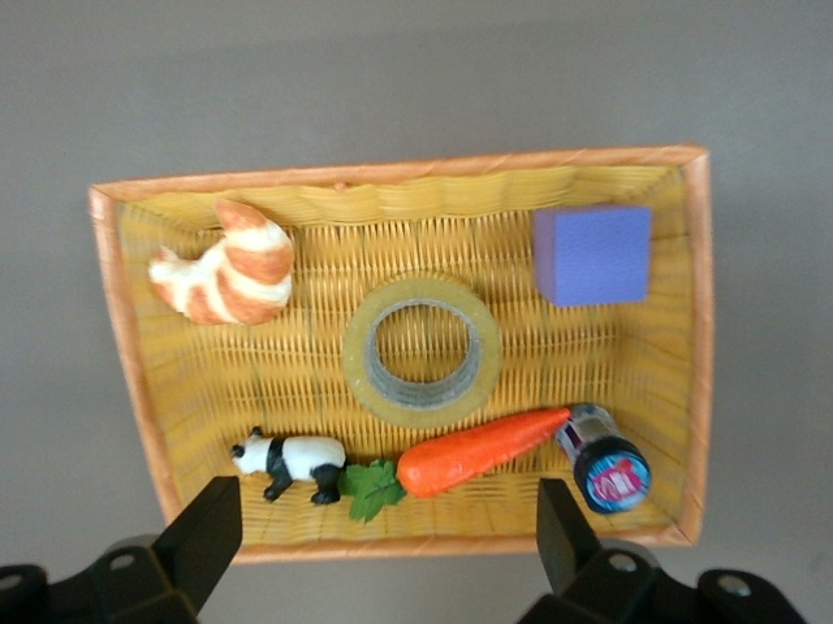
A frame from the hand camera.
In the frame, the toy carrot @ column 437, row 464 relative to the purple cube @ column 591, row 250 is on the left.
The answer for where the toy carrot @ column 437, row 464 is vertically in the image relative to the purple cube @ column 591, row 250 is down.
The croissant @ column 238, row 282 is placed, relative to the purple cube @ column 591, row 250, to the left in this shot.
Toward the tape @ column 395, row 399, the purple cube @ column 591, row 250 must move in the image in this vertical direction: down.
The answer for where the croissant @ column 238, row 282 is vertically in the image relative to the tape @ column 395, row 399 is up.
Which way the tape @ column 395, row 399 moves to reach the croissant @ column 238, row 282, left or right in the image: left.
